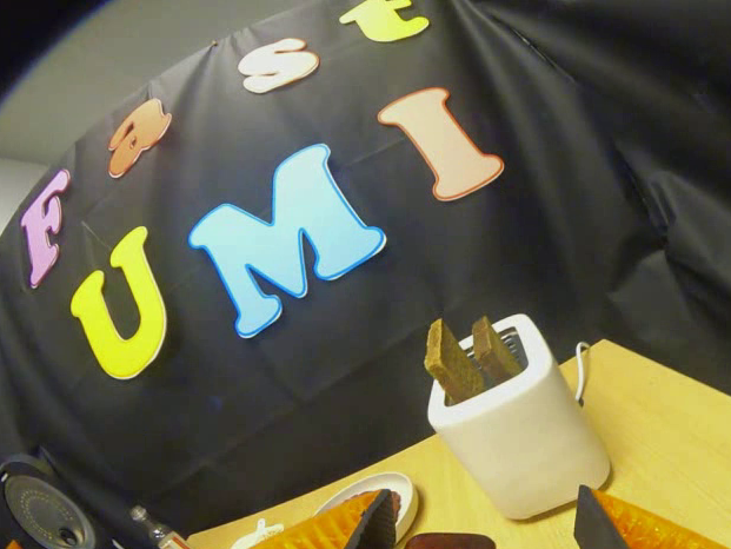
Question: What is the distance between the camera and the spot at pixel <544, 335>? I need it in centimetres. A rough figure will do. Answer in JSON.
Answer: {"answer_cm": 69}

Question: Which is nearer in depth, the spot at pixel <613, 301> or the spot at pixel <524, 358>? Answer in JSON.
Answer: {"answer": "spot at pixel <524, 358>"}

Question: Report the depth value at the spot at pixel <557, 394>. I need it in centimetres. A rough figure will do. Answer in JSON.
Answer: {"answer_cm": 25}

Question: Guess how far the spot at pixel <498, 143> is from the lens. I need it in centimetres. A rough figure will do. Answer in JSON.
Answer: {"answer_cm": 75}

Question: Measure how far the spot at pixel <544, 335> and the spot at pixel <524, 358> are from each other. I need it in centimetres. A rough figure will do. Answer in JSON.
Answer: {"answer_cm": 43}

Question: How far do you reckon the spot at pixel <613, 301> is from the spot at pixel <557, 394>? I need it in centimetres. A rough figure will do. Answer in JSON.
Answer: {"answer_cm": 56}

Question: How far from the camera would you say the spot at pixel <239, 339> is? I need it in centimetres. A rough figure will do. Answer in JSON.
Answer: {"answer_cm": 74}

